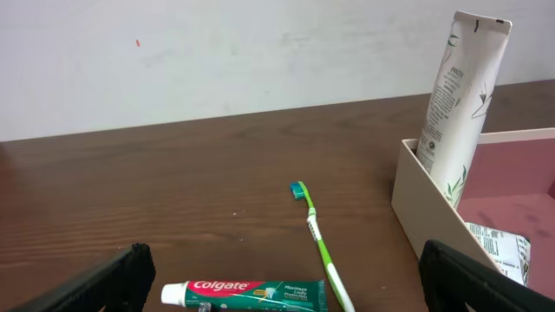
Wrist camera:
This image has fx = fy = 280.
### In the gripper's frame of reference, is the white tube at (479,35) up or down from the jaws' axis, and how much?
62mm up

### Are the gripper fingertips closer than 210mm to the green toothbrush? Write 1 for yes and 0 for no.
0

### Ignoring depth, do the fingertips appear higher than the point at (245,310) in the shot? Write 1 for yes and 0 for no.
1

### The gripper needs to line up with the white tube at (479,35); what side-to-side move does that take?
148mm to the right

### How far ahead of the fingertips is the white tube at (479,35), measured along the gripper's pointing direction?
Approximately 154mm

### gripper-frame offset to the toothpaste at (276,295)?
3mm to the left, then 143mm down, then 94mm forward

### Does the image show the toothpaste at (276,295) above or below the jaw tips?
Below

